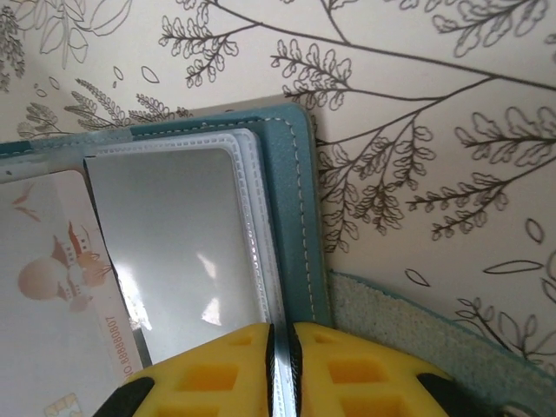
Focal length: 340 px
[request] For this image, determine the depth of pixel [105, 29]. I need it in centimetres. Answer in a sentence.
[reply] In this image, the depth of pixel [105, 29] is roughly 9.7 cm.
[request] How much distance separates the camera from pixel [525, 359]? I need it in centimetres. Answer in a sentence.
[reply] Pixel [525, 359] lies at roughly 6.8 cm from the camera.
[request] What's the distance to pixel [479, 191] from the camera position? I need it in centimetres. Answer in a sentence.
[reply] The camera's distance to pixel [479, 191] comes out to 6.3 cm.
[request] Pixel [229, 247] or pixel [532, 171]: which one is nearer the camera? Answer in a sentence.
[reply] Between pixel [229, 247] and pixel [532, 171], the one closer to the camera is pixel [532, 171].
[request] Camera distance of pixel [228, 274]? I need it in centimetres. Answer in a sentence.
[reply] Looking through the camera, pixel [228, 274] is about 9.0 cm away.
